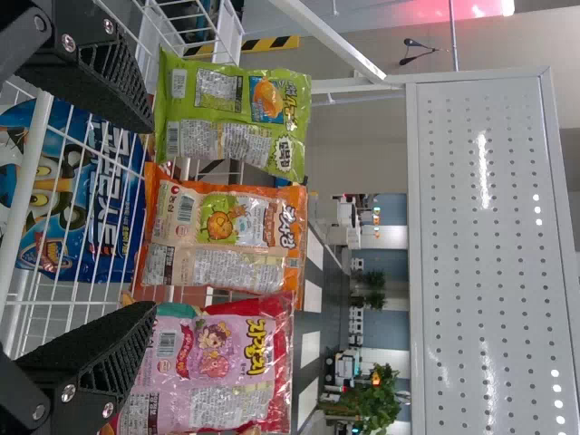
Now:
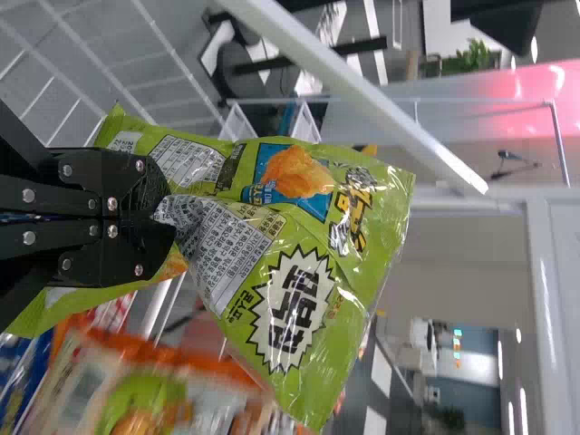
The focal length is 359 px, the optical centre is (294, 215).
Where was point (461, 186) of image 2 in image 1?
[369, 75]
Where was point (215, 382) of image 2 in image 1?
[250, 196]
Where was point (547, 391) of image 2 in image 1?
[409, 176]
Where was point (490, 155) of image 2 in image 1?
[399, 43]
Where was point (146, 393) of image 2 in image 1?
[217, 204]
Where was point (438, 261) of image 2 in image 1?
[358, 141]
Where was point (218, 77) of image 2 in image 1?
out of view
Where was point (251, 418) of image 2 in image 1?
[272, 211]
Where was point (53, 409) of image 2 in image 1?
[171, 217]
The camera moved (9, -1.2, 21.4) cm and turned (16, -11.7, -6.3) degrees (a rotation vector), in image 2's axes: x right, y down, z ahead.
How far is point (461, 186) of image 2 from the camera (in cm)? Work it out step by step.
Same point in image 1: (369, 75)
Lens distortion: small
Corrected for the turn = (369, 75) rotated by (-16, 11.7, 6.3) degrees = (453, 189)
Parallax in x = 453 − 461 = -8 px, too small to triangulate
Depth by eye ≈ 29.9 cm
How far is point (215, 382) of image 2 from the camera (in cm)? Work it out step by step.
Same point in image 1: (250, 196)
Lens distortion: small
Corrected for the turn = (250, 196) rotated by (-16, 11.7, 6.3) degrees = (321, 297)
Parallax in x = 321 − 215 = 106 px
Pixels from centre = 321 − 294 = 27 px
Depth = (focal length × move right − pixels from centre × move ahead) / parallax = (359 × 9 − 27 × 21.4) / 106 = (3231 − 577.8) / 106 = 2653.2 / 106 = 25.0 cm
